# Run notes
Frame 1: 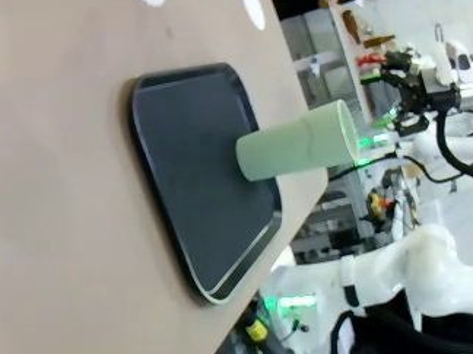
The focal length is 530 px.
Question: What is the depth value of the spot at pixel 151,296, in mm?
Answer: 484 millimetres.

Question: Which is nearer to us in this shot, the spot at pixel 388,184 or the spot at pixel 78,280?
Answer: The spot at pixel 78,280.

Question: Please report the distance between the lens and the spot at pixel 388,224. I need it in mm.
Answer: 2674 millimetres.

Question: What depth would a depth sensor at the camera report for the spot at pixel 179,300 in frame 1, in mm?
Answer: 523 millimetres.

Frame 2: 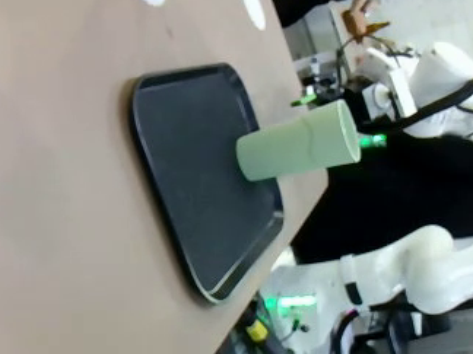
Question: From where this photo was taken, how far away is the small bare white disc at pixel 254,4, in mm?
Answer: 1042 millimetres.

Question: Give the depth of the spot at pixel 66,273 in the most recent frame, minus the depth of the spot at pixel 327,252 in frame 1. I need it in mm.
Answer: -2435 millimetres.

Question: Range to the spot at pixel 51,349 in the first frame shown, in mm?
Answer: 354 millimetres.

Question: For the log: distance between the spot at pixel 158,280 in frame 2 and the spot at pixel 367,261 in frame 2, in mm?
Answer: 671 millimetres.

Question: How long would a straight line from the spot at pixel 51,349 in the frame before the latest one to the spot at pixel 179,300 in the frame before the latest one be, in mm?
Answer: 185 millimetres.

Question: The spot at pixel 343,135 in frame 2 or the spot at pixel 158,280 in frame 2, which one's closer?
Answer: The spot at pixel 158,280 in frame 2.

